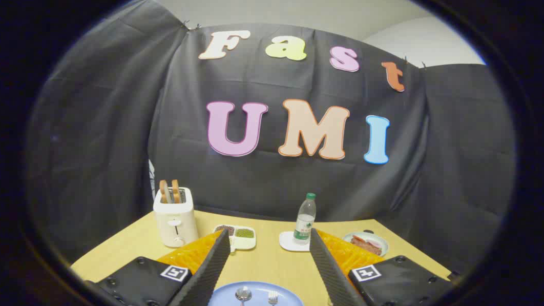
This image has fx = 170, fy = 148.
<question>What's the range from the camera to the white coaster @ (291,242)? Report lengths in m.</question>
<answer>0.514 m</answer>
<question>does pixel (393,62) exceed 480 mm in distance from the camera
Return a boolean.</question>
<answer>true</answer>
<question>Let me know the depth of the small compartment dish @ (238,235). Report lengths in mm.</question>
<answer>507 mm</answer>
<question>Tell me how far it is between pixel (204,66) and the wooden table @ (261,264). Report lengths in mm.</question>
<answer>1026 mm</answer>
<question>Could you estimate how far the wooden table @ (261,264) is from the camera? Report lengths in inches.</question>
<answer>15.1 in</answer>
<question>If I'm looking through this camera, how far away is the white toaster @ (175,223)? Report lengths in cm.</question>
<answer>35.6 cm</answer>
